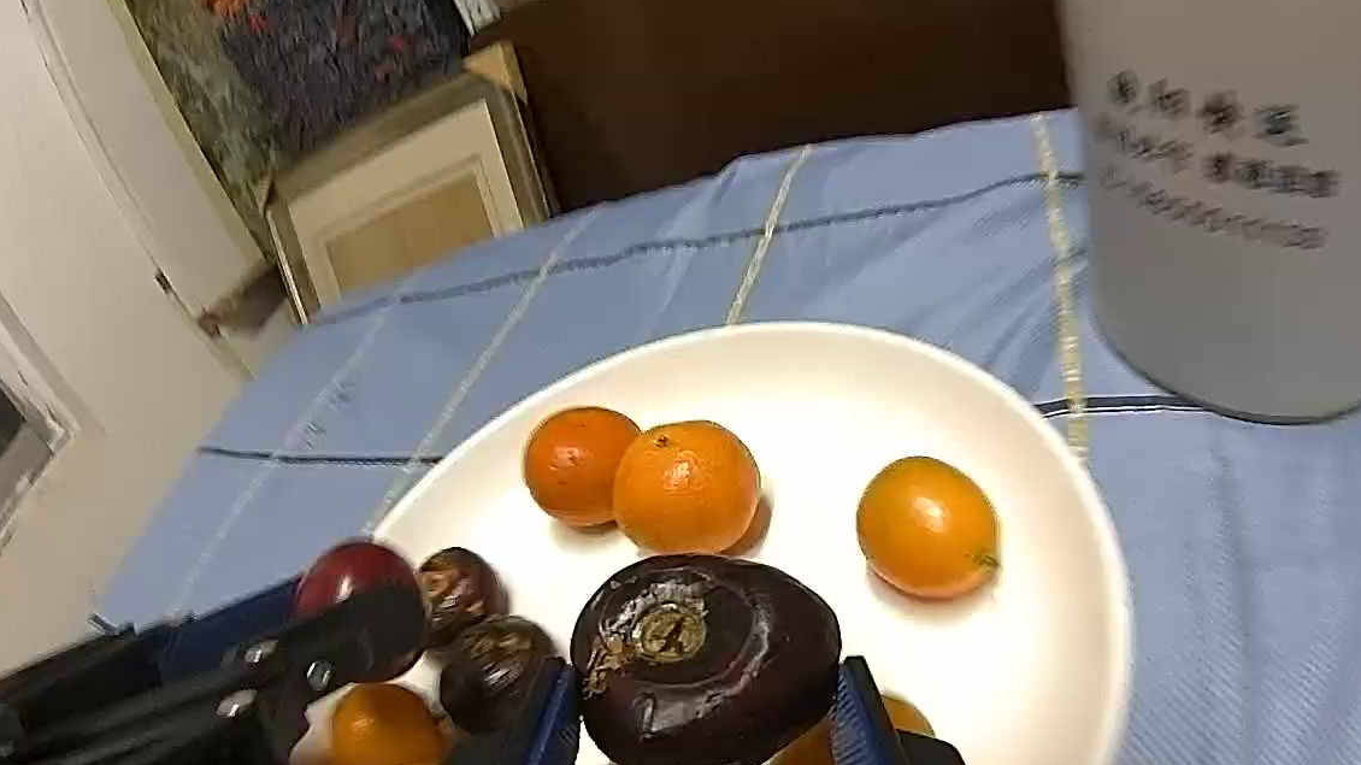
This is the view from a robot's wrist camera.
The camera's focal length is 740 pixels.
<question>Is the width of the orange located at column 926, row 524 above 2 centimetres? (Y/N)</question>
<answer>Y</answer>
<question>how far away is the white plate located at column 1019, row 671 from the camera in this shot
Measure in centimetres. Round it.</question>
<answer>17 centimetres</answer>
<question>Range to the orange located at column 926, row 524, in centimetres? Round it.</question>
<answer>18 centimetres</answer>
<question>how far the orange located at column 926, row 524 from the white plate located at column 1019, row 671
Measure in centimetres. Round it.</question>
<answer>5 centimetres</answer>
